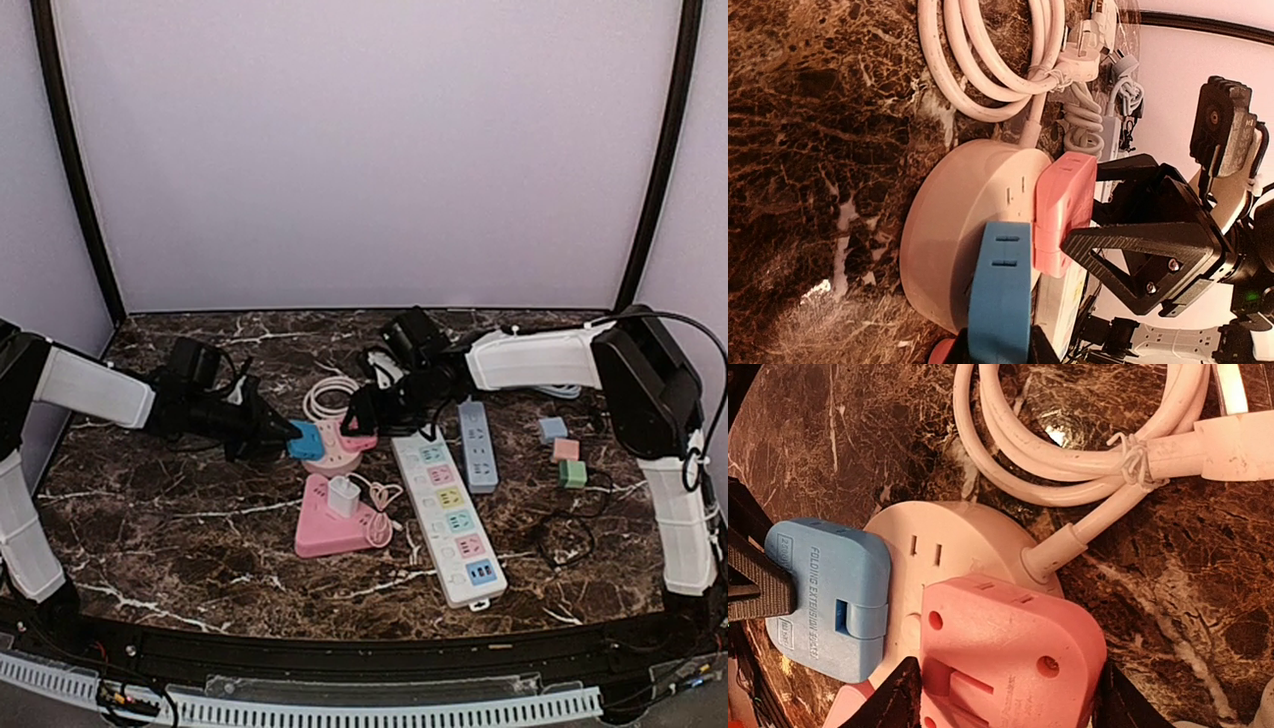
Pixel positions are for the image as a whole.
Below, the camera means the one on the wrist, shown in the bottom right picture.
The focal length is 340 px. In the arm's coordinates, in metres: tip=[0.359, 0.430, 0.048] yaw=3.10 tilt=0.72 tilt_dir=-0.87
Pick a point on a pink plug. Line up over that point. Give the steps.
Pink plug: at (1014, 639)
Going straight down, the gripper lands at: (1006, 673)
Gap right in the picture ~ 0.010 m
Gap up in the picture ~ 0.017 m
Picture right, in the arm's axes = (cos(yaw), sin(yaw)) = (cos(3.10), sin(3.10)) = (-0.999, 0.042)
Picture up, in the arm's axes = (-sin(yaw), cos(yaw)) = (-0.042, -0.999)
Move = gap right * picture right + gap up * picture up = 0.010 * (-0.999, 0.042) + 0.017 * (-0.042, -0.999) = (-0.011, -0.017) m
Goal = tip + move = (0.359, 0.430) + (-0.011, -0.017) = (0.348, 0.413) m
Length of the move = sqrt((-0.011)**2 + (-0.017)**2) = 0.02025 m
Lined up already (within 0.02 m)? 0.02025 >= 0.02, so no
